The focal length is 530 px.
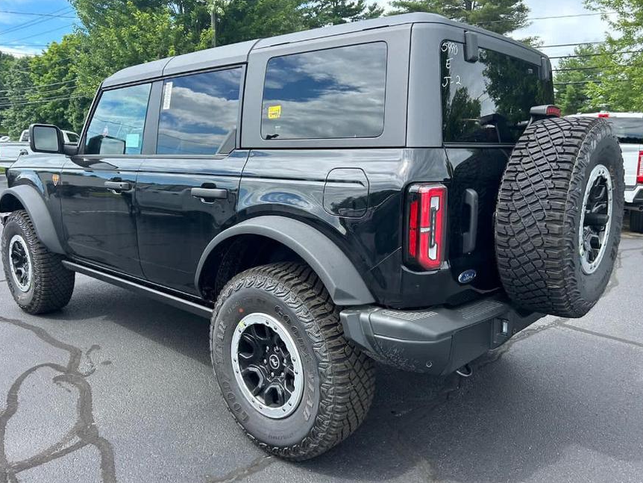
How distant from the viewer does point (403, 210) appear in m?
2.17

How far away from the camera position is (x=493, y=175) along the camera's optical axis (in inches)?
98.4

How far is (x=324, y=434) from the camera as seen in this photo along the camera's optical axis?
237cm

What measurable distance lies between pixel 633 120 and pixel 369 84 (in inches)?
335

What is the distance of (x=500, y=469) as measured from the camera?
2.51m

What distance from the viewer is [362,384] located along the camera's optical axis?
240 cm

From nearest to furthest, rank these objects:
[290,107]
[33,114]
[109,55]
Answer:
1. [290,107]
2. [109,55]
3. [33,114]

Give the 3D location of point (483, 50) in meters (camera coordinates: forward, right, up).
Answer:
(2.62, 0.79, 0.94)

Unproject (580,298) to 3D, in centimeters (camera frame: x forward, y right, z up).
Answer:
(242, 117, -26)

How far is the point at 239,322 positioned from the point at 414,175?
1.14m

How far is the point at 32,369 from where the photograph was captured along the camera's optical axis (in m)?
3.53

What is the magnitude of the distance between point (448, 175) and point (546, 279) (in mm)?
612

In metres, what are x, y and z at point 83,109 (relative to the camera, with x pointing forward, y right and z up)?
(38.56, -17.28, 9.57)

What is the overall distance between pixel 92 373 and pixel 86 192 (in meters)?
1.25

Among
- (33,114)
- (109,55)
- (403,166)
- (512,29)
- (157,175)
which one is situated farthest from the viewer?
(33,114)

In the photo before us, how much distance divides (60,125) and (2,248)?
2120 inches

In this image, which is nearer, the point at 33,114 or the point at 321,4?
the point at 321,4

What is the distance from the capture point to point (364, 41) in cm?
242

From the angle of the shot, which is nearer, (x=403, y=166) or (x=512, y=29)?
(x=403, y=166)

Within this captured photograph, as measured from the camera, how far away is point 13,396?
3161 mm

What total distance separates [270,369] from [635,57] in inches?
559

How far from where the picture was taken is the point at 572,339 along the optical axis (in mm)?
4188
